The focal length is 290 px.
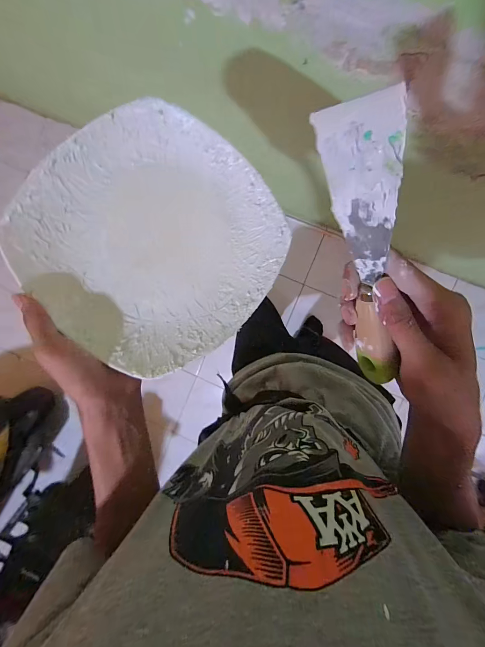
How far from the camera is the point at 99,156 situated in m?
0.283

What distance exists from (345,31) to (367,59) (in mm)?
46

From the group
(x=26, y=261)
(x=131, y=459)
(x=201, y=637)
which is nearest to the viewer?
(x=201, y=637)

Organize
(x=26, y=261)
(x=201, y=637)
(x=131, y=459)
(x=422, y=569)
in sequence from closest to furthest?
(x=201, y=637)
(x=422, y=569)
(x=26, y=261)
(x=131, y=459)

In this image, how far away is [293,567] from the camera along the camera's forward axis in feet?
0.687

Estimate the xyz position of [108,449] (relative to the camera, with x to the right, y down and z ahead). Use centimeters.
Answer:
(-12.6, 11.7, 30.3)

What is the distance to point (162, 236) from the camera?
11.97 inches

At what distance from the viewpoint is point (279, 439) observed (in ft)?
1.087

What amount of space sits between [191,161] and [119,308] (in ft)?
0.541

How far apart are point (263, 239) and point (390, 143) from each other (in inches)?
6.40

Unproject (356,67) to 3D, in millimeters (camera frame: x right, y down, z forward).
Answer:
(162, -364, 369)

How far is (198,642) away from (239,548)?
0.051 m

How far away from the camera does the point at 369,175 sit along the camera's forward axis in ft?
0.506

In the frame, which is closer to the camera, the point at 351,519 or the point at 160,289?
the point at 351,519

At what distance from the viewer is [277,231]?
27.9 centimetres

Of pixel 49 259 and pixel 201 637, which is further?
pixel 49 259

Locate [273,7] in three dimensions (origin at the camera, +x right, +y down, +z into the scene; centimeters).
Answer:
(4.0, -40.6, 33.4)

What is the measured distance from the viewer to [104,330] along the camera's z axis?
288 millimetres

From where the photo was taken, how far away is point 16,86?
4.779 feet

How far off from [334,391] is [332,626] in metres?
0.292

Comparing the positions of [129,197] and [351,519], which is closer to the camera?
[351,519]

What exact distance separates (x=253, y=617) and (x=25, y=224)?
1.121ft

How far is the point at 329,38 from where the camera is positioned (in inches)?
13.70
